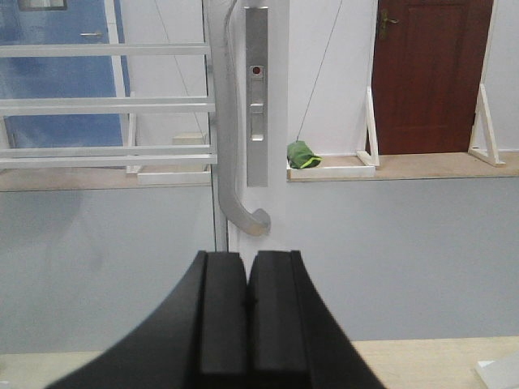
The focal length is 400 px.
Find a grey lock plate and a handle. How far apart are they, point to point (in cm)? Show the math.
Grey lock plate: pixel (257, 97), depth ~ 48.2 cm
Handle: pixel (231, 186), depth ~ 50.7 cm
Difference in the image plane ~ 11.2 cm
Depth difference = 50.7 - 48.2 = 2.5 cm
Straight-line distance = sqrt(difference in the image plane**2 + depth difference**2) = sqrt(11.2**2 + 2.5**2) = 11.5 cm
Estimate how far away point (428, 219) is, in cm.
225.1
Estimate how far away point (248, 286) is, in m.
0.098
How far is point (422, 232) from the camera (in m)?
2.108
